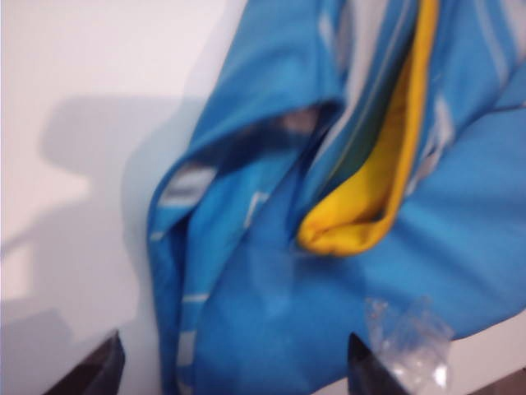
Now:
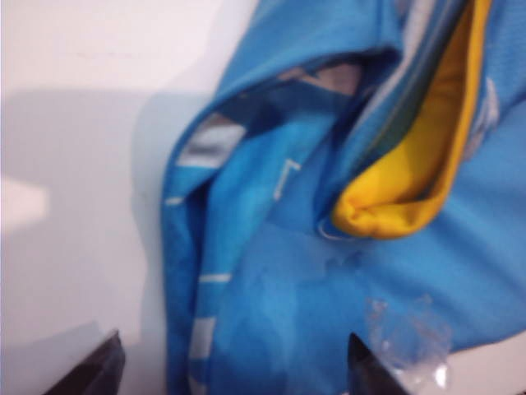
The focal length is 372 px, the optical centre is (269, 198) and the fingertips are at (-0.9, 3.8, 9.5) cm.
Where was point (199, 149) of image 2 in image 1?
[176, 192]
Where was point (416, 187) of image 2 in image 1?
[372, 207]
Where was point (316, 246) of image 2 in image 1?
[290, 262]
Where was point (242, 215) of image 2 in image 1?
[216, 243]
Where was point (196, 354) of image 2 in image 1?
[182, 362]
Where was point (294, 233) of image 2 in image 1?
[269, 251]
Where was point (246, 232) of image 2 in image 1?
[220, 258]
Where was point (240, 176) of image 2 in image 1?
[214, 210]
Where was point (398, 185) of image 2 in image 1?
[356, 207]
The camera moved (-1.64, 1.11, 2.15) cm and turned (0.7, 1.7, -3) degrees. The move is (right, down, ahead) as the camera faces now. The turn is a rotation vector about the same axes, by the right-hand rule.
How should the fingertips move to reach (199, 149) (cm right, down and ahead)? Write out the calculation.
In image 1: (176, 192)
Lens distortion: small
Corrected for the turn = (176, 192) rotated by (-0.7, -1.7, 3) degrees = (165, 191)
Parallax in y = 191 - 149 = 42 px
Pixels from centre = 191 - 198 = -7 px
Depth = (focal length * move down - pixels from centre * move ahead) / parallax = (372 * 1.11 - (-7) * 2.15) / 42 = (412.92 - (-15.05)) / 42 = 427.97 / 42 = 10.2 cm
Right of the camera = (x - centre x) * depth / focal length = (199 - 269) * 10.2 / 372 = -1.9 cm
Down from the camera = (y - centre y) * depth / focal length = (149 - 198) * 10.2 / 372 = -1.3 cm
From the fingertips = (right, down, depth) - fingertips = (-1.9, -1.3, 10.2) - (-0.9, 3.8, 9.5) = (-1.0, -5.1, 0.7) cm
Would closing now pinch that exact spot? no
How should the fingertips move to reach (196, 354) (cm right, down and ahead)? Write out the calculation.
In image 1: (182, 362)
Lens distortion: small
Corrected for the turn = (182, 362) rotated by (-0.7, -1.7, 3) degrees = (161, 364)
Parallax in x = 161 - 196 = -35 px
Pixels from centre = 161 - 269 = -108 px
Depth = (focal length * move right - pixels from centre * move ahead) / parallax = (372 * (-1.64) - (-108) * 2.15) / (-35) = (-610.08 - (-232.2)) / (-35) = -377.88 / (-35) = 10.8 cm
Right of the camera = (x - centre x) * depth / focal length = (196 - 269) * 10.8 / 372 = -2.1 cm
Down from the camera = (y - centre y) * depth / focal length = (354 - 198) * 10.8 / 372 = 4.5 cm
From the fingertips = (right, down, depth) - fingertips = (-2.1, 4.5, 10.8) - (-0.9, 3.8, 9.5) = (-1.2, 0.7, 1.3) cm
Would closing now pinch that exact spot? maybe
